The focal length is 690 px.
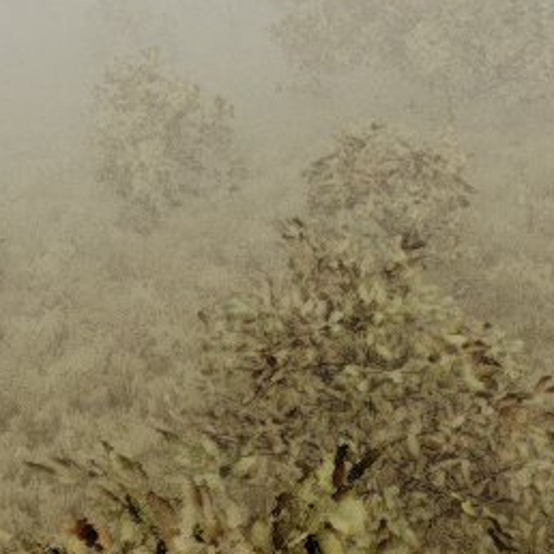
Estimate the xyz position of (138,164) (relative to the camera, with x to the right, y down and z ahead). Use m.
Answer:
(-2.09, -1.70, 10.22)

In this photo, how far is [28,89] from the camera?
19246 millimetres

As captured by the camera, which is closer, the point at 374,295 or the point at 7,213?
the point at 374,295

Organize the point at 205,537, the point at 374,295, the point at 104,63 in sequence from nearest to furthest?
the point at 205,537 < the point at 374,295 < the point at 104,63

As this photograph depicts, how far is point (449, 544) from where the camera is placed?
588 cm

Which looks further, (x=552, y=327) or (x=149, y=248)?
(x=149, y=248)

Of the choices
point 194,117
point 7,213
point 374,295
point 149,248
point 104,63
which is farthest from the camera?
point 104,63

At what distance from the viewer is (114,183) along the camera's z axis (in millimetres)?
12055

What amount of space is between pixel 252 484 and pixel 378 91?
11.7 metres

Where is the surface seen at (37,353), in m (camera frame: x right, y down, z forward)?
(-2.78, 0.88, 7.96)

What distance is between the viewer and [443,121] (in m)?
13.2

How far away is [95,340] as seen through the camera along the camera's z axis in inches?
292

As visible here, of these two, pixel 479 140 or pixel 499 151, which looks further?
pixel 479 140

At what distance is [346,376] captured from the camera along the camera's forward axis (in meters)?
4.73

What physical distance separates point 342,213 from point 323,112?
6771mm

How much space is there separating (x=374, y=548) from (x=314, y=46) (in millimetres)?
11796

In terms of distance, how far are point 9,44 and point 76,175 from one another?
19233 millimetres

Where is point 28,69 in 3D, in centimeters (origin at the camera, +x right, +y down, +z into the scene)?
(-872, -725, 2253)

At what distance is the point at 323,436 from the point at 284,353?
148 cm

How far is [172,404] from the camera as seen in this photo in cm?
719

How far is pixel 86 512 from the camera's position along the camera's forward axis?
19.6ft

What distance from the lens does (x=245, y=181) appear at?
11669mm

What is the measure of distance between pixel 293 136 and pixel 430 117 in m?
2.54
